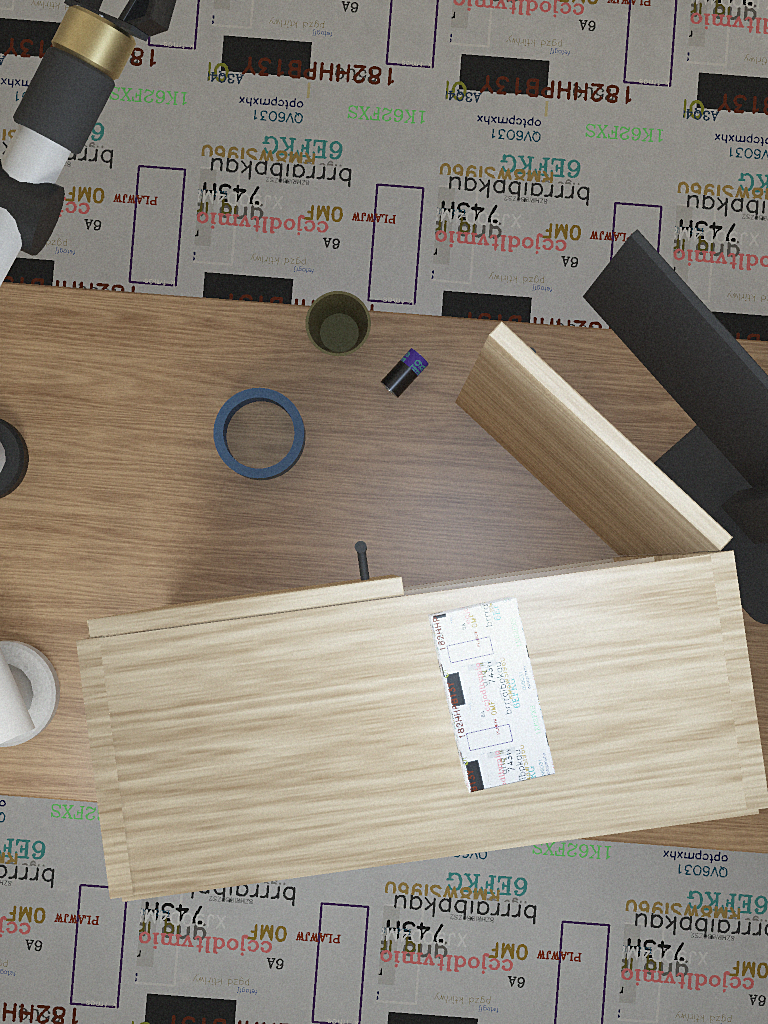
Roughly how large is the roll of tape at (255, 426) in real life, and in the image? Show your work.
Real size: about 9.7 cm
Endpoints: (239, 393), (279, 475)
Apparent size = sqrt((279 - 239)^2 + (475 - 393)^2) = 91 px
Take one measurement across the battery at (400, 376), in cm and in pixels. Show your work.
Real size: about 5.1 cm
Endpoints: (388, 390), (420, 355)
Apparent size = sqrt((420 - 388)^2 + (390 - 355)^2) = 47 px
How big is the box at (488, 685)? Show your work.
Real size: about 13.2 cm
Endpoints: (471, 605), (510, 782)
Apparent size = sqrt((510 - 471)^2 + (782 - 605)^2) = 181 px
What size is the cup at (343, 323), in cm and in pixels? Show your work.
Real size: about 6.9 cm
Endpoints: (305, 323), (370, 323)
Apparent size = 370 - 305 = 65 px
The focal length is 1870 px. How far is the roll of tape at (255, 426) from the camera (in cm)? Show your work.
Distance from the camera = focal length * real size / apparent size = 1870 * 9.7 / 91 = 199.3 cm
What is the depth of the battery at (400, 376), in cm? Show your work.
Distance from the camera = focal length * real size / apparent size = 1870 * 5.1 / 47 = 202.9 cm
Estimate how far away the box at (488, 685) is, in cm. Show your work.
Distance from the camera = focal length * real size / apparent size = 1870 * 13.2 / 181 = 136.4 cm
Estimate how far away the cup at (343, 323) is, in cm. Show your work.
Distance from the camera = focal length * real size / apparent size = 1870 * 6.9 / 65 = 198.5 cm
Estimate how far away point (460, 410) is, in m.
2.04
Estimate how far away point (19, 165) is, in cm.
172.4
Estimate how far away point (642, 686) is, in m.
1.44
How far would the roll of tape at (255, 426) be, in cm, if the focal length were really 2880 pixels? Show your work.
Distance from the camera = focal length * real size / apparent size = 2880 * 9.7 / 91 = 307.0 cm
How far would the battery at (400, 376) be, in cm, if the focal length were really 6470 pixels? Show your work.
Distance from the camera = focal length * real size / apparent size = 6470 * 5.1 / 47 = 702.1 cm
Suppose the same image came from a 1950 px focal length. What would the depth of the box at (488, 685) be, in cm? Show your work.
Distance from the camera = focal length * real size / apparent size = 1950 * 13.2 / 181 = 142.2 cm
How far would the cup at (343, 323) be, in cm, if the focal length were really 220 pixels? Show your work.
Distance from the camera = focal length * real size / apparent size = 220 * 6.9 / 65 = 23.4 cm
